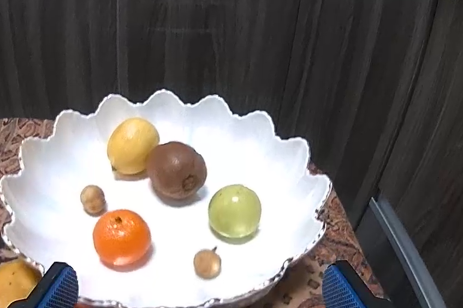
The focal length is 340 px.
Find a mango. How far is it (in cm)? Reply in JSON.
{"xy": [0, 288], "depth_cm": 20.5}
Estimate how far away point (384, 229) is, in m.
0.436
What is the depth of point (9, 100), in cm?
76.0
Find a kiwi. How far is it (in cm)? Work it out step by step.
Position in the image: (176, 171)
Edges: (149, 156), (200, 188)
Span in the image = sqrt((200 - 149)**2 + (188 - 156)**2) = 60 px
Actual span ~ 5.8 cm
Depth = focal length * actual span / span in the image = 340 * 5.8 / 60 = 32.9 cm
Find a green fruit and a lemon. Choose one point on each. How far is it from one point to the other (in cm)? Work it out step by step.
Green fruit: at (233, 213), depth ~ 28.2 cm
Lemon: at (131, 145), depth ~ 33.6 cm
Difference across the image ~ 11.5 cm
Depth difference = 33.6 - 28.2 = 5.4 cm
Total distance = sqrt(difference across the image**2 + depth difference**2) = sqrt(11.5**2 + 5.4**2) = 12.7 cm
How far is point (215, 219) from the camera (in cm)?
29.0
